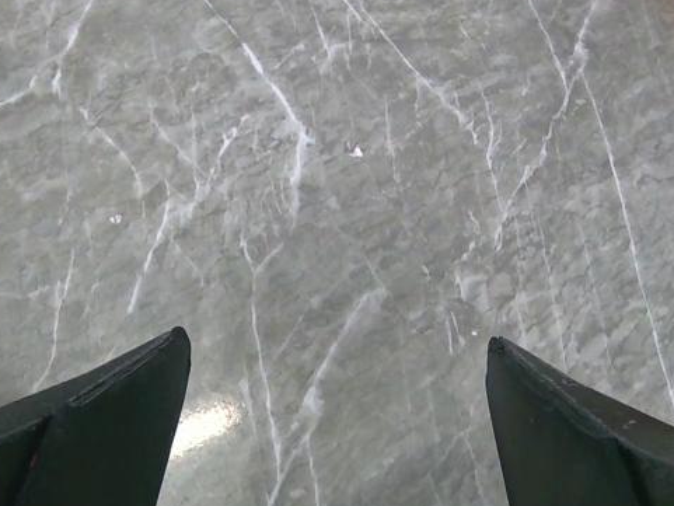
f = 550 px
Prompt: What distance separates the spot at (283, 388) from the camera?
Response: about 34.8 cm

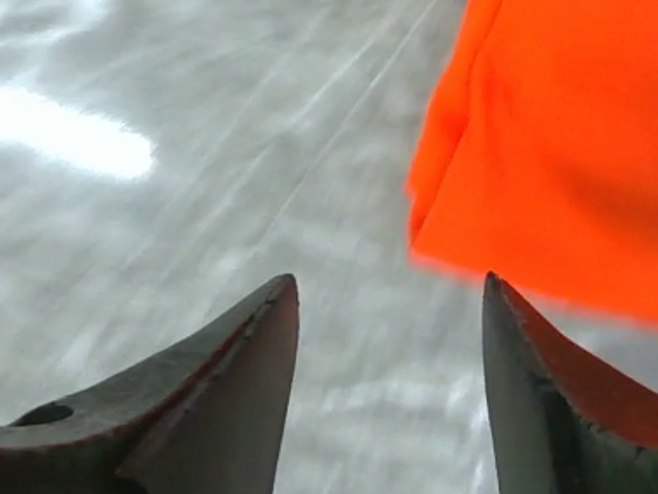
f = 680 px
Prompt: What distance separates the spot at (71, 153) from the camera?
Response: about 25.5 cm

